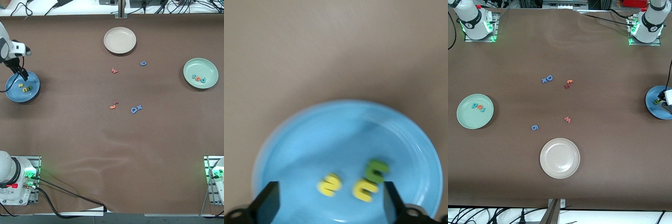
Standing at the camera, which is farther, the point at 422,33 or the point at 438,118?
the point at 438,118

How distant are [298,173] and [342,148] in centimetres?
5.8

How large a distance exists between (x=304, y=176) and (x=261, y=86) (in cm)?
10.9

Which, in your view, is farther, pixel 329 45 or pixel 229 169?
pixel 229 169

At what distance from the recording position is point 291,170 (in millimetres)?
222

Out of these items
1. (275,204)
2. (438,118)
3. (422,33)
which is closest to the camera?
(275,204)

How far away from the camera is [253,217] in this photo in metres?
0.114

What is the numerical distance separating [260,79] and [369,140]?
13.2cm

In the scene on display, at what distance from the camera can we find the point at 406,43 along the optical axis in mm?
196

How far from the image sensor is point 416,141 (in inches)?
8.06

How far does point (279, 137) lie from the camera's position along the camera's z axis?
0.205 meters

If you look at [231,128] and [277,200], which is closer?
[277,200]

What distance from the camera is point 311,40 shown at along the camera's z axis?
0.196 meters

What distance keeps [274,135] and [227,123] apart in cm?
5.1

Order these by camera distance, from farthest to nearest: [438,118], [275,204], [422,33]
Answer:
1. [438,118]
2. [422,33]
3. [275,204]

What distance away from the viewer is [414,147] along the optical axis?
20.9 centimetres

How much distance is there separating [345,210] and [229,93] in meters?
0.185

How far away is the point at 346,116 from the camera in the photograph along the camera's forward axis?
20.5cm

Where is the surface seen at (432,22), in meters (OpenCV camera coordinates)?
(0.096, -0.089, 0.191)

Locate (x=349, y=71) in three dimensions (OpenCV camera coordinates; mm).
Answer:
(15, -42, 203)

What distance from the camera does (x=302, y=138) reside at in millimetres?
213

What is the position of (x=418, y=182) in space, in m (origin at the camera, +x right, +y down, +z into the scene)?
(0.093, 0.080, 0.217)

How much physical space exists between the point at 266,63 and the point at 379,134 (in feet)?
0.455
